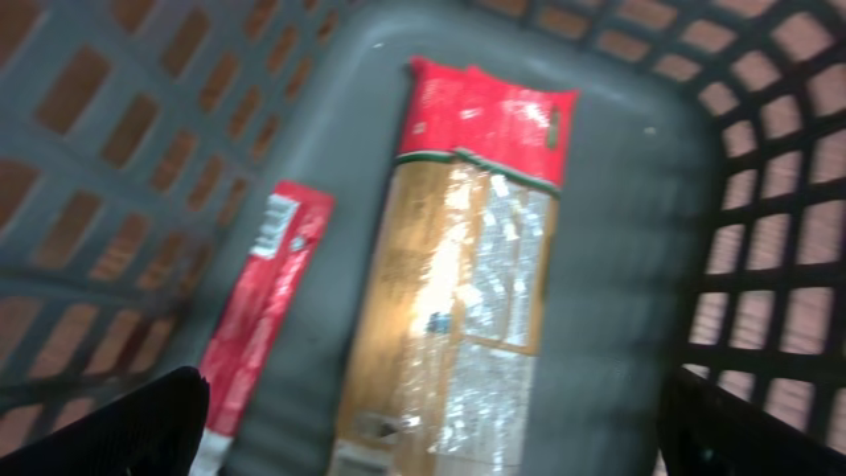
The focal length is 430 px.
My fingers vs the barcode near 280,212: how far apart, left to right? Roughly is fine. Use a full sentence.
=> With respect to the gripper tips, the lateral displacement of the barcode near 280,212 is 7 centimetres to the left.
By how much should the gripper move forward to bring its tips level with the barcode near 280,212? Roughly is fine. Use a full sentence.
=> The forward distance from the fingertips along the tool axis to the barcode near 280,212 is 14 centimetres.
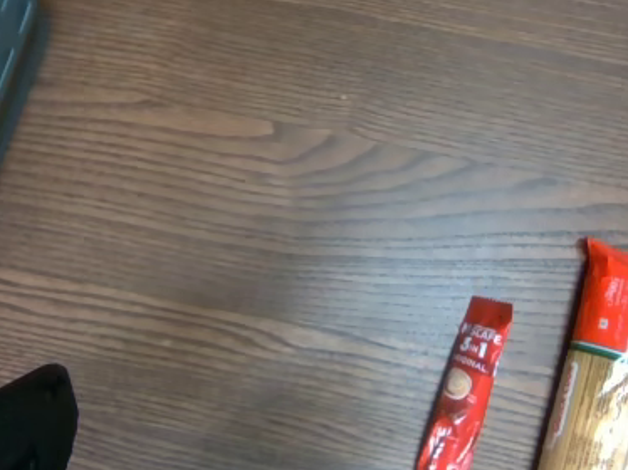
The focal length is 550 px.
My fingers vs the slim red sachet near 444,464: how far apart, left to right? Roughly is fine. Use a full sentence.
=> With respect to the gripper tips, the lateral displacement of the slim red sachet near 444,464 is 5 centimetres to the right.
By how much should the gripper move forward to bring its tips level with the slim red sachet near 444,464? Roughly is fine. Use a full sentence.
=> The forward distance from the fingertips along the tool axis to the slim red sachet near 444,464 is 14 centimetres.
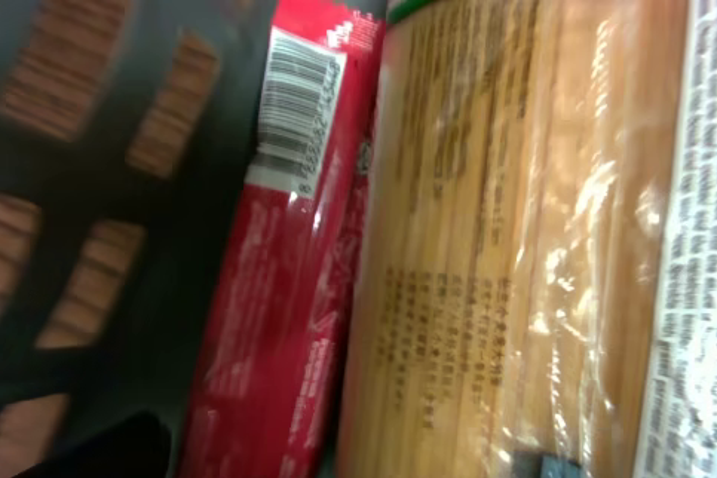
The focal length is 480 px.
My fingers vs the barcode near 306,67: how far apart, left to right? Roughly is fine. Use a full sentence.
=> With respect to the gripper tips, the lateral displacement of the barcode near 306,67 is 2 centimetres to the left.
